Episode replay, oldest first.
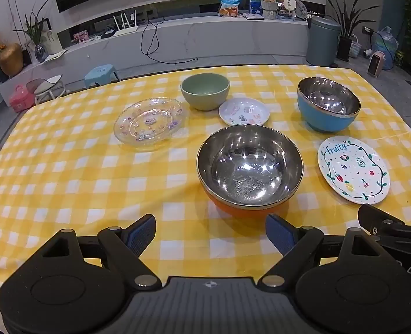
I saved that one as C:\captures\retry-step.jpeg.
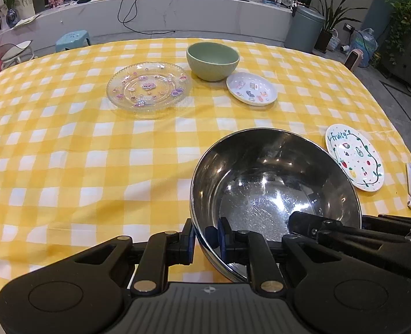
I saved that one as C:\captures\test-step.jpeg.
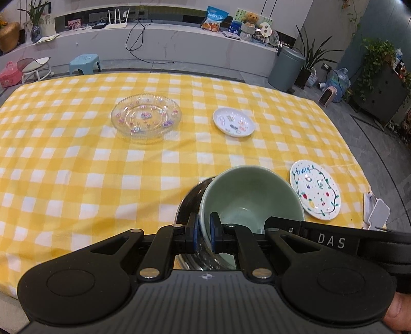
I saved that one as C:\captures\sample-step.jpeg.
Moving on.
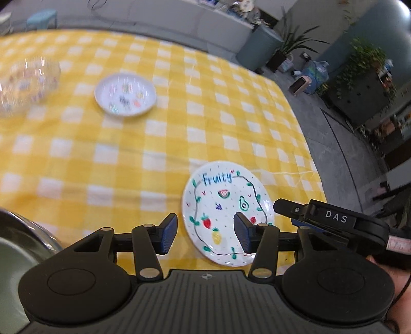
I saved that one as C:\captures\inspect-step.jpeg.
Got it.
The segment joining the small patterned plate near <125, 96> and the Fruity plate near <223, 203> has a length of 0.217 m.
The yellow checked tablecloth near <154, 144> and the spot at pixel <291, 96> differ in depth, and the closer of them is the yellow checked tablecloth near <154, 144>.
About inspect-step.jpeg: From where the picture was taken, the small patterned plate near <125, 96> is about 0.260 m away.
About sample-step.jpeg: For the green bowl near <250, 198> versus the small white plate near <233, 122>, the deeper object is the small white plate.
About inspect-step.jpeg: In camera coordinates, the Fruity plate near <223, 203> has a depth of 0.255 m.
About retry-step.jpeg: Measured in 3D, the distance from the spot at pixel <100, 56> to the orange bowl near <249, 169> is 1.755 m.
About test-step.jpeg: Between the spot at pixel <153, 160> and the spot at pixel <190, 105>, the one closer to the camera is the spot at pixel <153, 160>.
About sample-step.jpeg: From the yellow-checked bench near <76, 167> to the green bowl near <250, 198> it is 0.284 m.
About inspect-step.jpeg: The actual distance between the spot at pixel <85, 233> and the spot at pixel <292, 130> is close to 0.482 m.
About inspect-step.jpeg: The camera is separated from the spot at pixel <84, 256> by 0.061 m.
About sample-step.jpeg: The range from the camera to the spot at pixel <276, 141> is 0.431 m.
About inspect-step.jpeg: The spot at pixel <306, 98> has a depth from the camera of 1.864 m.
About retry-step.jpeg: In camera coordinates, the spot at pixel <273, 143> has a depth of 0.283 m.
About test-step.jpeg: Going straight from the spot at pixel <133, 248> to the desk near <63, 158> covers 0.244 m.
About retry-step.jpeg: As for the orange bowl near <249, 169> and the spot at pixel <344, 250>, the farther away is the orange bowl near <249, 169>.
